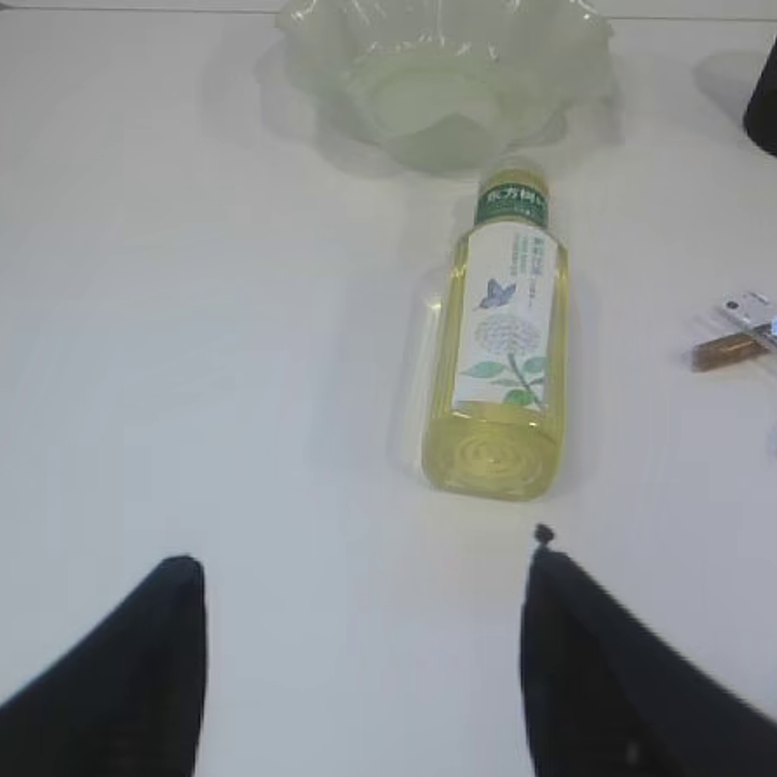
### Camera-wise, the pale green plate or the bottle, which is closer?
the bottle

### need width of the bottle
2.3 inches

